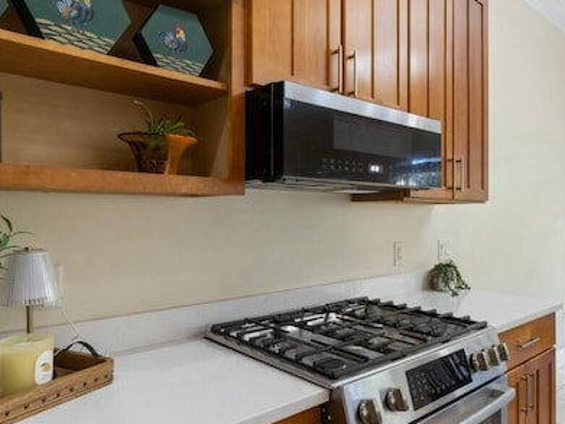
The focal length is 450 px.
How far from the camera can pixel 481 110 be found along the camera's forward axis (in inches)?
86.0

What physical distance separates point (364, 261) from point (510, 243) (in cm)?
146

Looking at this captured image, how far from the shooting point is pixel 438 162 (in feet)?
5.88

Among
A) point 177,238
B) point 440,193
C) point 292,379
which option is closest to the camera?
point 292,379

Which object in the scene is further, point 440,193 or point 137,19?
point 440,193

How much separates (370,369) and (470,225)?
5.99 ft

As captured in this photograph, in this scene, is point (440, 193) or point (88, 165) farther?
point (440, 193)

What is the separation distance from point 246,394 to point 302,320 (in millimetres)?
600

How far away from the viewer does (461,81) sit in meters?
2.07

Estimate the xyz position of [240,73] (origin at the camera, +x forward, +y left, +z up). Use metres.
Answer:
(1.35, 0.11, 0.40)

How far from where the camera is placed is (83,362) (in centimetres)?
118

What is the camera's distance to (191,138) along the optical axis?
4.36 feet

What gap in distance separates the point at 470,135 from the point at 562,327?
2.39m

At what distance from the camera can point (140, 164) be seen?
131 centimetres

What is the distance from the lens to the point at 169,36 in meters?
1.31

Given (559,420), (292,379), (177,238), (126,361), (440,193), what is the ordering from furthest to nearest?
(559,420) > (440,193) > (177,238) > (126,361) > (292,379)

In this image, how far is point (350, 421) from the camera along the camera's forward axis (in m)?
1.01

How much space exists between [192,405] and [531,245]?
2966mm

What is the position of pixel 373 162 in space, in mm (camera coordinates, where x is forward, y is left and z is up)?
(1531, -319, 169)

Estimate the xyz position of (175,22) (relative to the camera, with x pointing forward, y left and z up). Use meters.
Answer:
(1.32, 0.29, 0.53)

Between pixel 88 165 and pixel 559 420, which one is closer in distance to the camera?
pixel 88 165

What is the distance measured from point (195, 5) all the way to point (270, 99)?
414 millimetres

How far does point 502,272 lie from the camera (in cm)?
286
